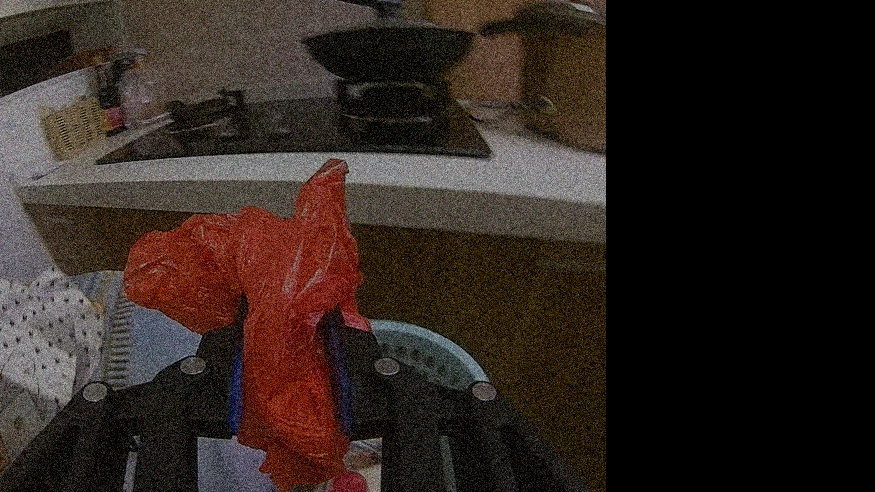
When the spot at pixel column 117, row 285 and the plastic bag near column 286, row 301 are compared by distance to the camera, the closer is the plastic bag near column 286, row 301.
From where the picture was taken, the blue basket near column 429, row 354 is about thirty-six centimetres away.
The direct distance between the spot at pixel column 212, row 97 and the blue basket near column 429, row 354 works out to ninety-five centimetres.
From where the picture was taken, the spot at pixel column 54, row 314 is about fifteen centimetres away.
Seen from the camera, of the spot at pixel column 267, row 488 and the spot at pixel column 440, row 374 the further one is the spot at pixel column 440, row 374.
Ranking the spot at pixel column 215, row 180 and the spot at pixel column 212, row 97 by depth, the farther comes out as the spot at pixel column 212, row 97.
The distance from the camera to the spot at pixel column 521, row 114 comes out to forty-six centimetres.
